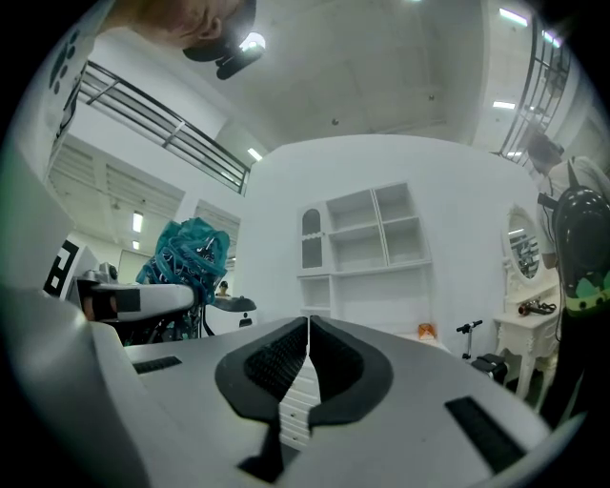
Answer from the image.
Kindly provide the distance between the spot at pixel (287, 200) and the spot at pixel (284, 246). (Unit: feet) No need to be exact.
2 ft
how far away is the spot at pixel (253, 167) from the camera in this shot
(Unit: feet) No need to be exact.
9 ft
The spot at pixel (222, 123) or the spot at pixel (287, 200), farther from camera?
The spot at pixel (222, 123)
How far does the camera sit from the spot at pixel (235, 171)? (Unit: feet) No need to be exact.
9 ft
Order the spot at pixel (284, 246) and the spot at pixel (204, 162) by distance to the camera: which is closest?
The spot at pixel (284, 246)
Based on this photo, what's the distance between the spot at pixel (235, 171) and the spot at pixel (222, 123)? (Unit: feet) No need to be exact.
5 ft
